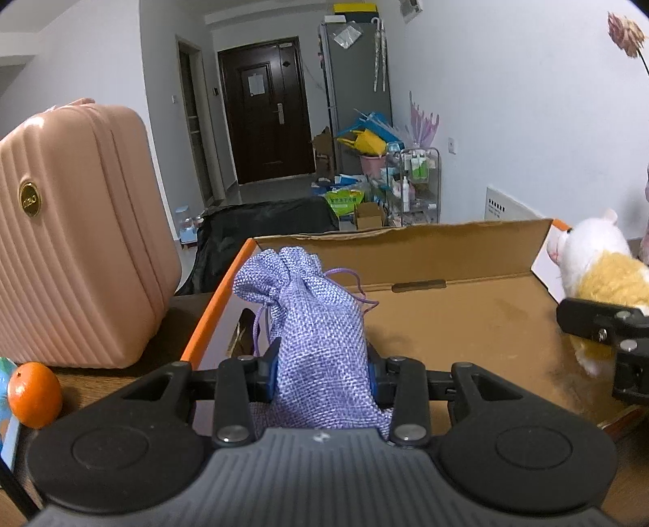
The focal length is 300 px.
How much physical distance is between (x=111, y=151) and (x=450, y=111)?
1626mm

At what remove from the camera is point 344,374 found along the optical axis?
4.15 inches

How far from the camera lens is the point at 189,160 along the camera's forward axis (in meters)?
2.708

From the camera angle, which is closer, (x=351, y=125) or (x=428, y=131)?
(x=428, y=131)

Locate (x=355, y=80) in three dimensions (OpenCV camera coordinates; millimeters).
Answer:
(282, -1644, 2242)

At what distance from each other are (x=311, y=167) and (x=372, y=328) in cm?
437.7

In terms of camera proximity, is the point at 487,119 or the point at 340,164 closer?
the point at 487,119

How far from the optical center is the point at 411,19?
4.594ft

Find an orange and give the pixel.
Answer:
[35,395]

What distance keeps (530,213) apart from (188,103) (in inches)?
132.81

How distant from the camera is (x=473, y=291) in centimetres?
28.3

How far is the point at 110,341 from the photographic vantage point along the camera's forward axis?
7.73 inches

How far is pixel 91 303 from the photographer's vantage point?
0.177 m

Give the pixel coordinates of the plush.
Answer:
[596,268]

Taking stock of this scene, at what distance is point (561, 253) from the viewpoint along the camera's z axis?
0.149m

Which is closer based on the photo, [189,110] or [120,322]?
[120,322]

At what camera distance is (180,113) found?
95.75 inches

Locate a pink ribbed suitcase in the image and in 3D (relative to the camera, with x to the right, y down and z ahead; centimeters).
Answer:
[73, 251], at (-17.3, -1.3, 15.8)

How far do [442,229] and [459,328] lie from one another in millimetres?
95

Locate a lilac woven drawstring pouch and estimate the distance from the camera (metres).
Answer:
(312,324), 0.120 metres

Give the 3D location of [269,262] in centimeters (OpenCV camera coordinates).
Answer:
(-2.8, -0.4, 16.0)
